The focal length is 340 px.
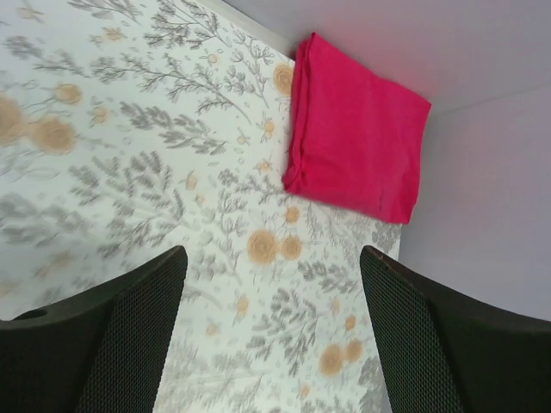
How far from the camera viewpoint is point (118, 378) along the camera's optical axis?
86 millimetres

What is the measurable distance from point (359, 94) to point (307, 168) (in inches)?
5.17

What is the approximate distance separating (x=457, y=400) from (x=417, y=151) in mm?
486

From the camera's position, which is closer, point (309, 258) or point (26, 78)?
point (26, 78)

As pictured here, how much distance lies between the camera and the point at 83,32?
28.6cm

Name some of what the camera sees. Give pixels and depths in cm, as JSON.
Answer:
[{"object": "folded shirt", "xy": [357, 133], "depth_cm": 42.9}]

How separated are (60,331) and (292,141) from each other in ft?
1.165

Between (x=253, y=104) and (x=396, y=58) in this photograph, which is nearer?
(x=253, y=104)

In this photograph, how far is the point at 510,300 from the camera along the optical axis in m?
0.406

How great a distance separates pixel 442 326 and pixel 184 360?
30.3cm

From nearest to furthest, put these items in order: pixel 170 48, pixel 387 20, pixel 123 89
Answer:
pixel 123 89
pixel 170 48
pixel 387 20

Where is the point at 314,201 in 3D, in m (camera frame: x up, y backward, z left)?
(0.011, -0.427, -0.049)

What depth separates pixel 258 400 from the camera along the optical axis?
1.215 ft

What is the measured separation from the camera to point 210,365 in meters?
0.340

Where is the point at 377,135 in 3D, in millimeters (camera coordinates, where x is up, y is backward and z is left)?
(100, -452, -136)

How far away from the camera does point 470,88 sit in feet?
1.498

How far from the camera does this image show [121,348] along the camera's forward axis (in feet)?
0.287

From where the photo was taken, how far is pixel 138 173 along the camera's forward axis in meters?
0.307
